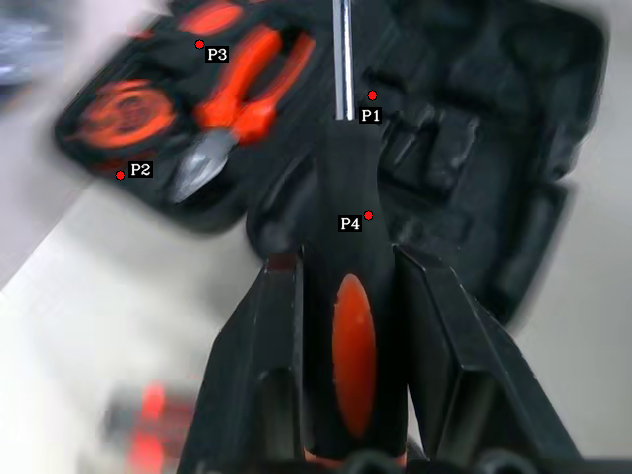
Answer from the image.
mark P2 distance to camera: 22 centimetres
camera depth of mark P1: 22 centimetres
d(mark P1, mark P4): 16 centimetres
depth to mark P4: 8 centimetres
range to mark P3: 24 centimetres
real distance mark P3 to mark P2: 9 centimetres
